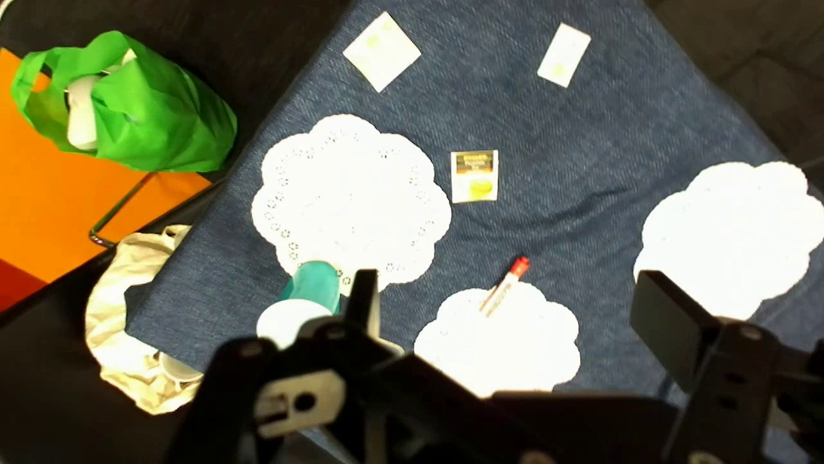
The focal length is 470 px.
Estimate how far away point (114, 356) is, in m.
0.84
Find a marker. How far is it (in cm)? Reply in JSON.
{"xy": [505, 289], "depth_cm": 64.6}
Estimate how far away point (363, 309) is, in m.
0.13
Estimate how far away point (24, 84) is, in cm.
102.7
